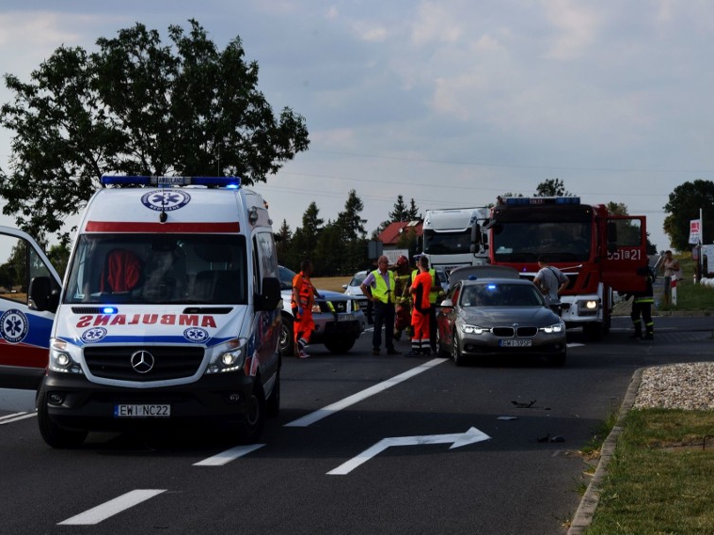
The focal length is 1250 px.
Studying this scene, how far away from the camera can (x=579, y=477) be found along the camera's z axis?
365 inches

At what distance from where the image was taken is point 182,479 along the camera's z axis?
9.31 meters

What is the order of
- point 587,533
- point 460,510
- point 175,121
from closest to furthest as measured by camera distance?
point 587,533, point 460,510, point 175,121

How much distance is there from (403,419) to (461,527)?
5.70 meters

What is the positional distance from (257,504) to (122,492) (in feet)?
3.69

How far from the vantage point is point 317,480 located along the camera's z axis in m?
9.19

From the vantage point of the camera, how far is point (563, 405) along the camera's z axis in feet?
46.9

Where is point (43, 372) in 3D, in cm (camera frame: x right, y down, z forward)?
(-277, 93, 1107)

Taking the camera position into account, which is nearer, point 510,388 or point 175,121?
point 510,388

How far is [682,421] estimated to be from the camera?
11.6 m

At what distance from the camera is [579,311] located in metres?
26.2

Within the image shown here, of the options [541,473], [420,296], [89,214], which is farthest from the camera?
[420,296]

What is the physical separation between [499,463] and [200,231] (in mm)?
3540

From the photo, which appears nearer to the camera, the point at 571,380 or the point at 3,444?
the point at 3,444

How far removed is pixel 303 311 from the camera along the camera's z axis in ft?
73.4

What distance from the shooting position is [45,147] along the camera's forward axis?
46973mm

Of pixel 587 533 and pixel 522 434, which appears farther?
pixel 522 434

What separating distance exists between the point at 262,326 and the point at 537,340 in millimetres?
8805

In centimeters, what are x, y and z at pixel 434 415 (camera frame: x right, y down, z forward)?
(83, 159, 1352)

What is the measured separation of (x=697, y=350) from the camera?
2323 centimetres

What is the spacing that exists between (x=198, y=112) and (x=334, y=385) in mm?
31479

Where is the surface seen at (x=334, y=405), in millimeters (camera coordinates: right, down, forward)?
(-262, 1605, 14555)

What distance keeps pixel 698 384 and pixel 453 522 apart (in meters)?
8.43
